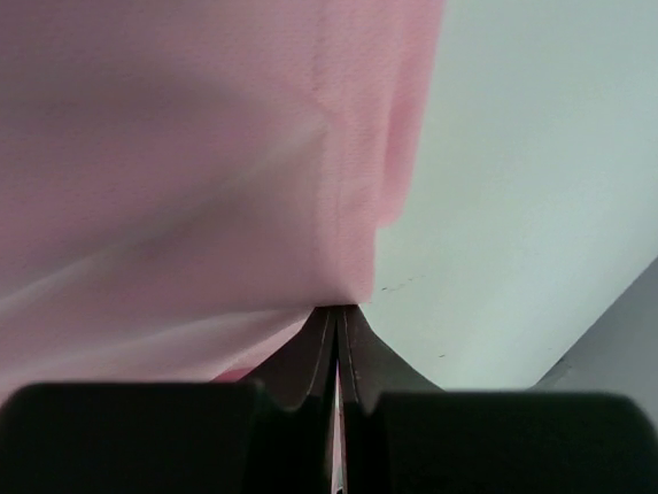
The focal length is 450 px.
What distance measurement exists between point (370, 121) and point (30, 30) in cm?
7.3

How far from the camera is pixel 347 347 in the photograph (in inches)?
4.01

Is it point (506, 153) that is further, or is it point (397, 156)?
point (506, 153)

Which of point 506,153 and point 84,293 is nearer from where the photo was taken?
point 84,293

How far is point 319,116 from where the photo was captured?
110 millimetres

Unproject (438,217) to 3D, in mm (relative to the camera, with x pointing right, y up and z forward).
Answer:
(39, 11, 161)

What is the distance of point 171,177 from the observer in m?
0.102

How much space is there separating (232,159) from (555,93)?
10.7 centimetres

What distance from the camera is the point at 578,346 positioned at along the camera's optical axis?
0.473 m

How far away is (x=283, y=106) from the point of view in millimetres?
104

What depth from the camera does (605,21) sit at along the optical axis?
13.2 cm

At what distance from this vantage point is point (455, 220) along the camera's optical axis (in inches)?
6.61

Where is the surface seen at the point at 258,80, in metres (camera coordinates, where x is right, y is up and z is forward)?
(-0.015, 0.036, 0.097)

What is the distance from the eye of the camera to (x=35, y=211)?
0.093 m

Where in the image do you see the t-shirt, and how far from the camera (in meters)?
(167, 144), 0.097 meters

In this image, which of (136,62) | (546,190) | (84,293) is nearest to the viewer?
(136,62)

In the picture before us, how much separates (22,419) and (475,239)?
174 millimetres

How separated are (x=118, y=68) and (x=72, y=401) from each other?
0.070 metres
